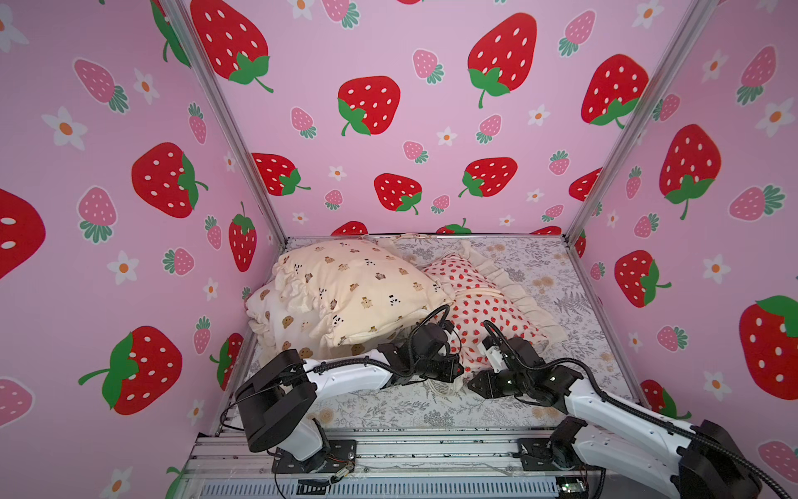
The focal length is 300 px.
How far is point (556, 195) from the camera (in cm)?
113.5
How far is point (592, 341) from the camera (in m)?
0.960
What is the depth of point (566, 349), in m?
0.940
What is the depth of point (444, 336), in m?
0.670
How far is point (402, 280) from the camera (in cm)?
89.0
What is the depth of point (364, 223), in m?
1.246
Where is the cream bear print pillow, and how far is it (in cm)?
(352, 292), 79.5 cm
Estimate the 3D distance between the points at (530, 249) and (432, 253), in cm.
39.7
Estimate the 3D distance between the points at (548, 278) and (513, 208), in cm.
30.0
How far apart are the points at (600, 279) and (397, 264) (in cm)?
74.8
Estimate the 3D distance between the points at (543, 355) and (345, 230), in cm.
87.1
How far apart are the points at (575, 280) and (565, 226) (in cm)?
25.5
